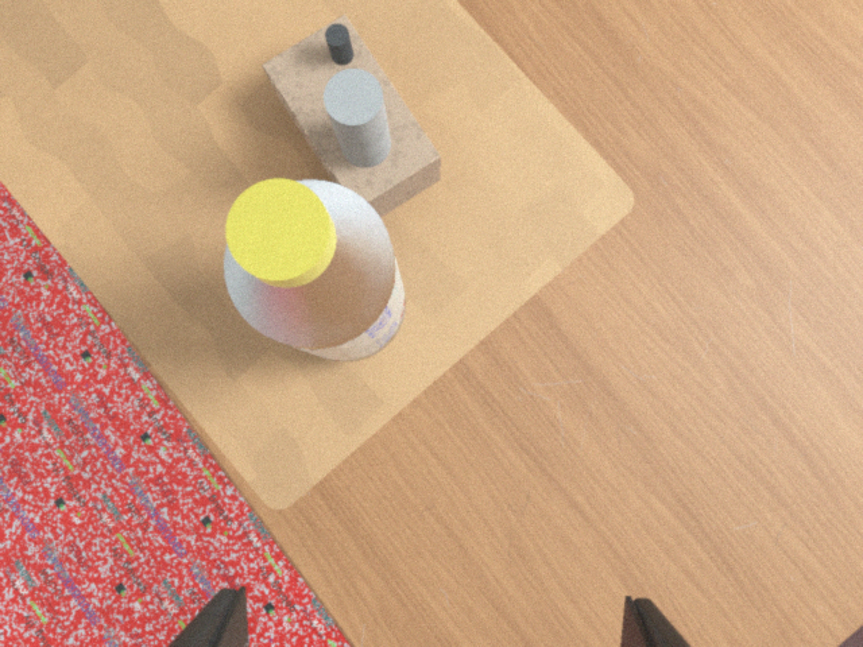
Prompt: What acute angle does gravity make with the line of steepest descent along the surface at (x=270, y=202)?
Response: 90°

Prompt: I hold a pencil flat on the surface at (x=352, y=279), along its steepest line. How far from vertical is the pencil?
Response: 29°

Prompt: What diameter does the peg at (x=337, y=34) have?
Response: 1 cm

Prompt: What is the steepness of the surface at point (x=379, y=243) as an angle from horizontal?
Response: 61°

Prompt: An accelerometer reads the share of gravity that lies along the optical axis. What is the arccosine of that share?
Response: 6°

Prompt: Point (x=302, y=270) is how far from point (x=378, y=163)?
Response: 14 cm

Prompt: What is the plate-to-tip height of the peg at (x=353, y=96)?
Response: 5 cm

